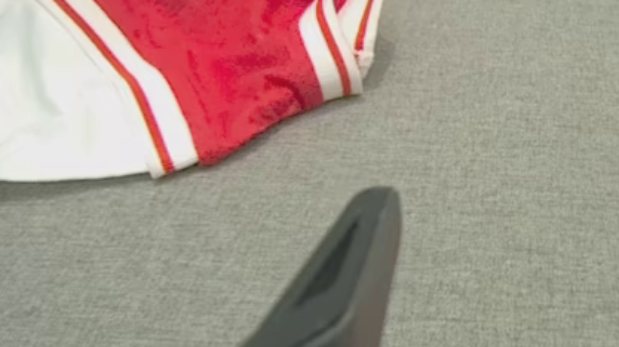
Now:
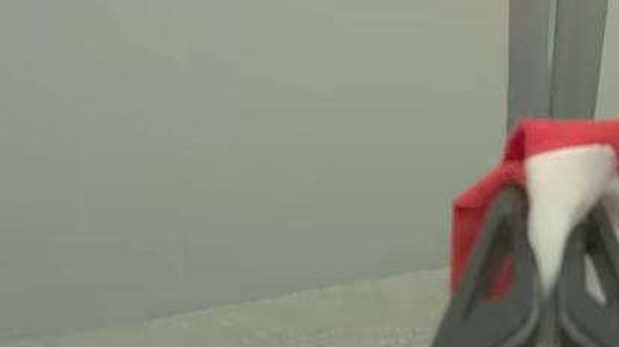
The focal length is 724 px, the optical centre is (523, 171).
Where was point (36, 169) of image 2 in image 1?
out of view
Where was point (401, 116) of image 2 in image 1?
out of view
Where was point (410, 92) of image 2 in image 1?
out of view
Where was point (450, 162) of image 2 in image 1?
out of view
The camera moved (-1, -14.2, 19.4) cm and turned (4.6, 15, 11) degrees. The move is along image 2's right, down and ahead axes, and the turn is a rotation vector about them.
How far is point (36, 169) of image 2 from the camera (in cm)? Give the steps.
In image 1: out of view, so can't triangulate
Estimated depth ≈ 47.7 cm
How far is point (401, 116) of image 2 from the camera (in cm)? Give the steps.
In image 1: out of view, so can't triangulate
Estimated depth ≈ 53.6 cm
